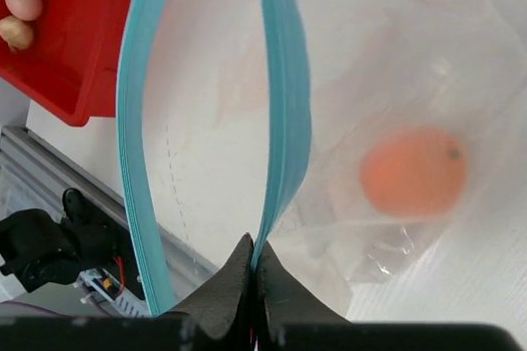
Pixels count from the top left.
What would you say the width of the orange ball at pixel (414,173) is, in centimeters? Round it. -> ~9 cm
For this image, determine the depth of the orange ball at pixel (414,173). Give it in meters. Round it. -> ~0.35 m
